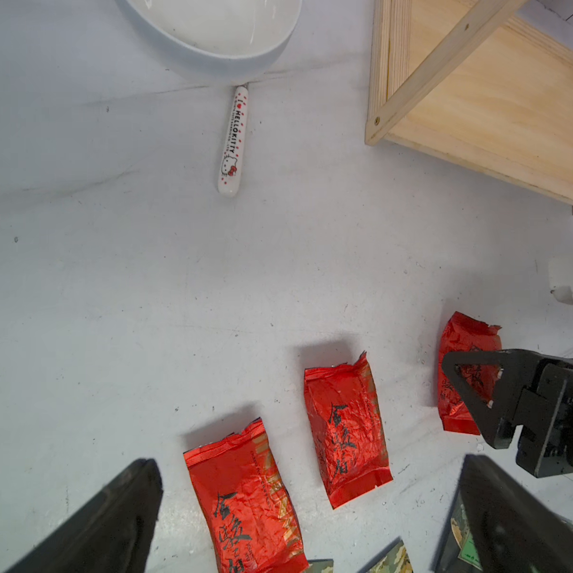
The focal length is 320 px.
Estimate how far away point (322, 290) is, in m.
0.268
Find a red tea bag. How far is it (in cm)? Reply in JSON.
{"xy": [242, 494], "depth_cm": 21.3}
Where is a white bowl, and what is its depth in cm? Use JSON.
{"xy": [217, 40], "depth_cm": 24.8}
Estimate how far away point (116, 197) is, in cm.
21.9
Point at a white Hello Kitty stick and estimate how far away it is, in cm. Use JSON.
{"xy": [233, 150], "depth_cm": 24.1}
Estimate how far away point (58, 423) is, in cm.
19.7
